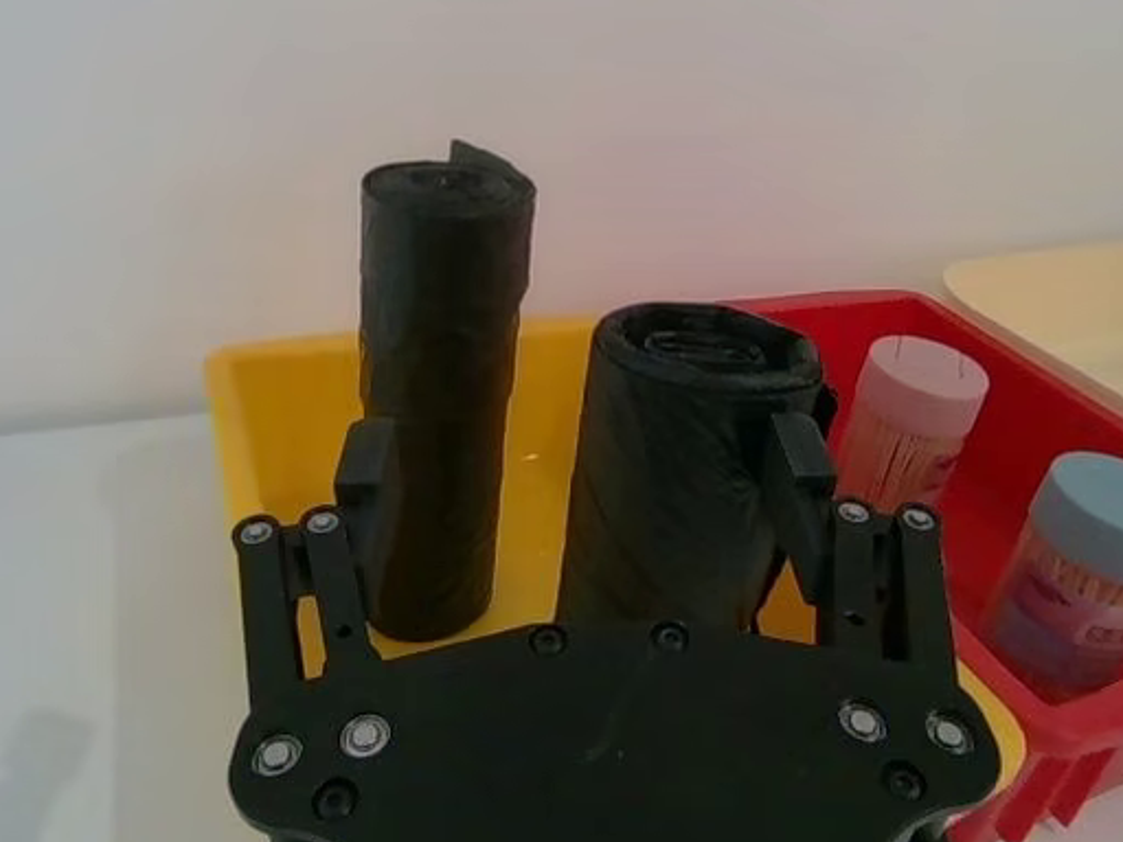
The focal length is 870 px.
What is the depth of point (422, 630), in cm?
30.2
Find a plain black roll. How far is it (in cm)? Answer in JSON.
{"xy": [446, 224], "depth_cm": 22.6}
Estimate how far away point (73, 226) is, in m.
0.36
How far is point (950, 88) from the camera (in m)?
0.50
